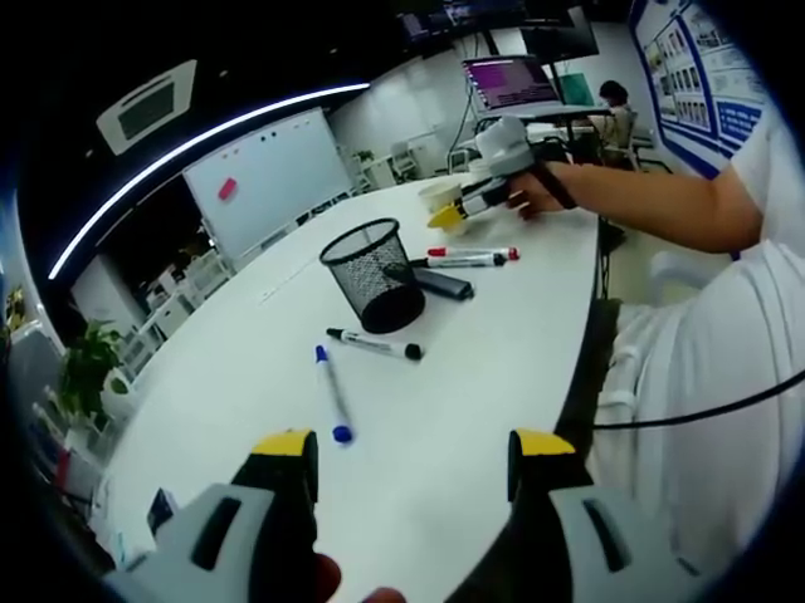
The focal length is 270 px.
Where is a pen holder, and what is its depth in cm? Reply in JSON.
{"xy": [367, 260], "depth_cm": 23.5}
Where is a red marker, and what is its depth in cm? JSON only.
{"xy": [437, 251], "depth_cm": 37.3}
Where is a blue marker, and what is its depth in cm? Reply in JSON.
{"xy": [342, 434], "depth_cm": 18.7}
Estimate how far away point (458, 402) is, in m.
0.19
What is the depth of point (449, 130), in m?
3.87
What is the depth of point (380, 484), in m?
0.15
